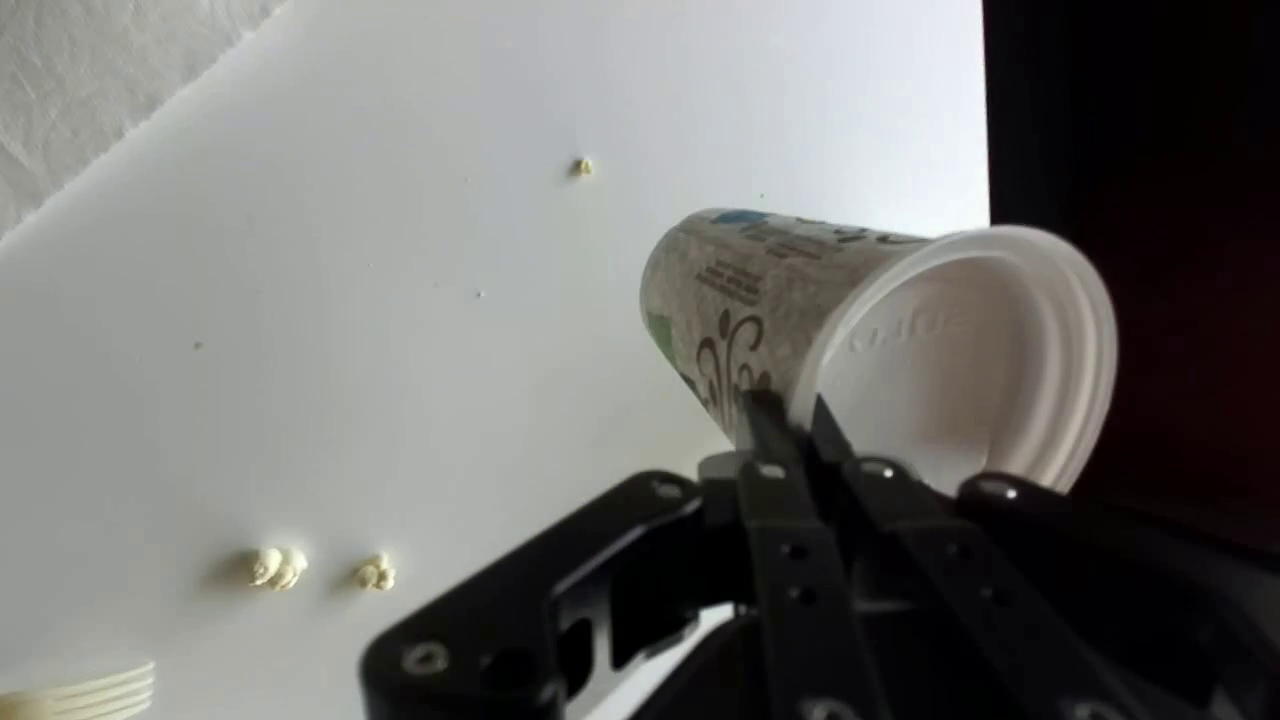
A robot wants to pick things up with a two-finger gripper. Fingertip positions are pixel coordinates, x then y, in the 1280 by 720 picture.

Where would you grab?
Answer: [[244, 597], [305, 539]]

